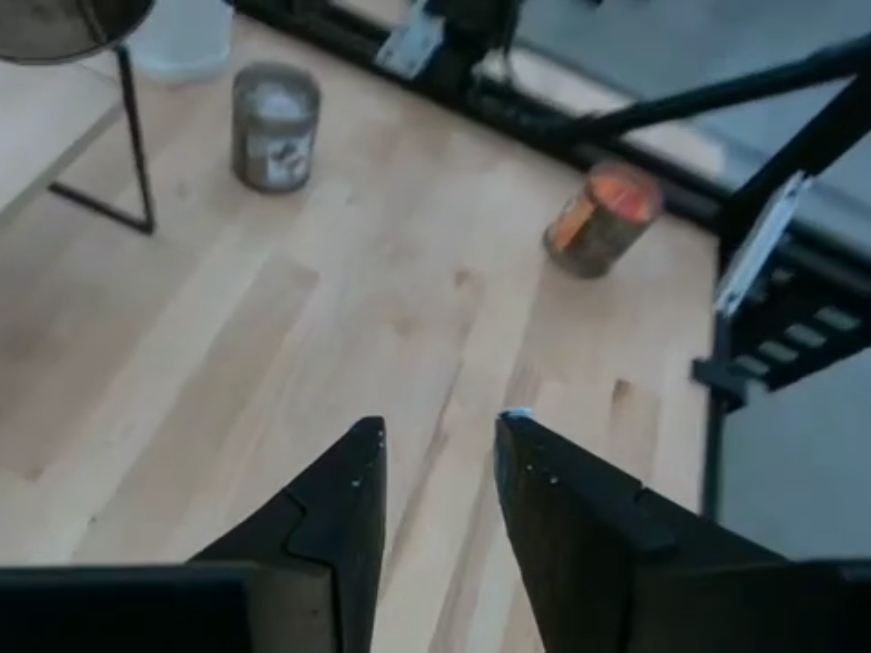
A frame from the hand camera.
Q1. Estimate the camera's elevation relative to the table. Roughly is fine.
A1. 422 millimeters

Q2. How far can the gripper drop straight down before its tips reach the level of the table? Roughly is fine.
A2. 323 millimeters

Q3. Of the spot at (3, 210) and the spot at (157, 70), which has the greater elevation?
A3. the spot at (3, 210)

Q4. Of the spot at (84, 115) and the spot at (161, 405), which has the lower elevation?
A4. the spot at (161, 405)

